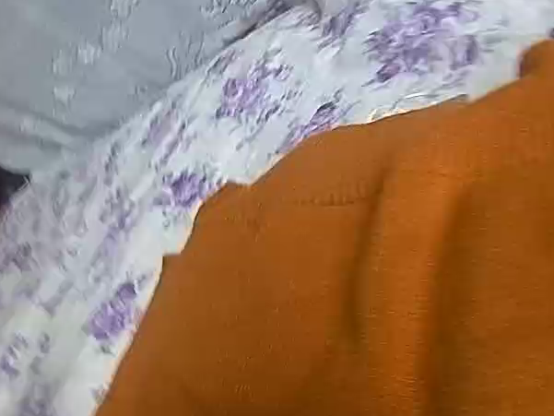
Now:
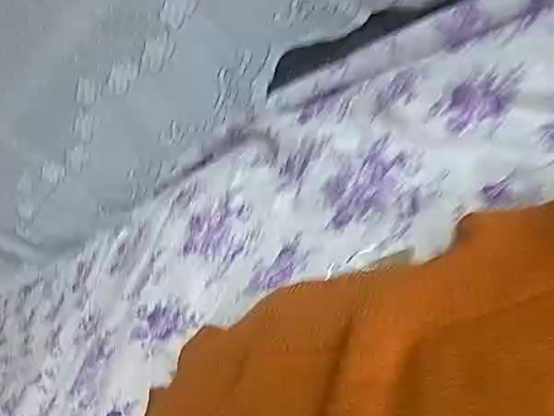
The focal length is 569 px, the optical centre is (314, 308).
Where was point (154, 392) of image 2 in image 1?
[168, 259]
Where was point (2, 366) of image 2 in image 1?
[33, 253]
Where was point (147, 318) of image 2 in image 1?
[171, 185]
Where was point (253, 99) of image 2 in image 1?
out of view
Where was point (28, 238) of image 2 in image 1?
[65, 122]
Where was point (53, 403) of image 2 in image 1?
[71, 281]
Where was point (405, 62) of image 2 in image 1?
out of view
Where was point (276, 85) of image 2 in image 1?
out of view
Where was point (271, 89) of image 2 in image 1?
out of view
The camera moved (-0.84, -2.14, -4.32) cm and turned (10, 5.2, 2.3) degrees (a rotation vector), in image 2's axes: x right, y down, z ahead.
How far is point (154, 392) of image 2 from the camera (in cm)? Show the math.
Same point in image 1: (168, 259)
Lens distortion: too large to triangulate
Depth ≈ 33.6 cm
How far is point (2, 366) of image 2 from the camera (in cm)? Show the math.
Same point in image 1: (33, 253)
Lens distortion: too large to triangulate
Depth ≈ 75.2 cm
